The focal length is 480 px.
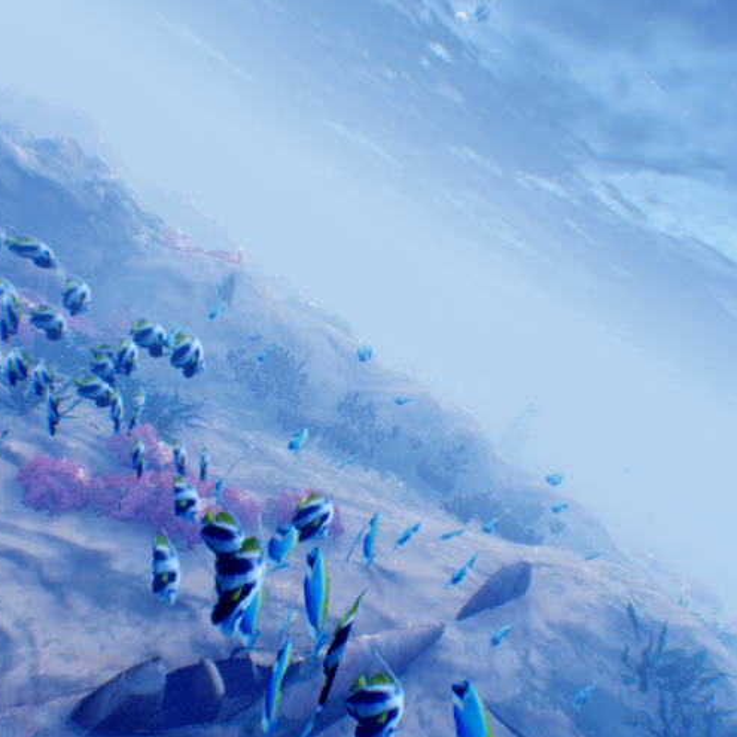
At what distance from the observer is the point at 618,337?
4604 cm

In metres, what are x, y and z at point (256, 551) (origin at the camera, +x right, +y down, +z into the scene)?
(-0.69, 1.13, 2.84)

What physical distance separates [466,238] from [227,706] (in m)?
43.1

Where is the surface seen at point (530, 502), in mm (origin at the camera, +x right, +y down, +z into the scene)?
(5571, 4699, 16736)

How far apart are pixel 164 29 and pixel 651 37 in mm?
37963

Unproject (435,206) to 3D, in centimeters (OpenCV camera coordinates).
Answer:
(516, -1273, 3901)

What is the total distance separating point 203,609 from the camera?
6694mm

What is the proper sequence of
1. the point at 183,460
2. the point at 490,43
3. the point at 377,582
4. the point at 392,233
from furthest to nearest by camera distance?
1. the point at 392,233
2. the point at 490,43
3. the point at 377,582
4. the point at 183,460

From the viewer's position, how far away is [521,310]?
236 ft

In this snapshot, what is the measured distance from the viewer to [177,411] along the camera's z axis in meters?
11.2

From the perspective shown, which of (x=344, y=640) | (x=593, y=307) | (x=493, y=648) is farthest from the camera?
(x=593, y=307)

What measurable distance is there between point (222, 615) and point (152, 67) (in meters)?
74.4

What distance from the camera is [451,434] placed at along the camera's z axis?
16776mm

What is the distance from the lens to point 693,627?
958 centimetres

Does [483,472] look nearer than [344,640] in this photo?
No

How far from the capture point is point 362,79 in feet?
73.8

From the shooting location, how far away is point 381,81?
21356 mm

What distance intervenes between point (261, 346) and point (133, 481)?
26.9 ft

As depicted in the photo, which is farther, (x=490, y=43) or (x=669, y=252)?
(x=669, y=252)

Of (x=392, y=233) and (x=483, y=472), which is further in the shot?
(x=392, y=233)

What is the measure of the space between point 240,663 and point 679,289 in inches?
1021

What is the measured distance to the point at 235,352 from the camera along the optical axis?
1538 centimetres

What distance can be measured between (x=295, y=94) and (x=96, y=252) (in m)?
23.1
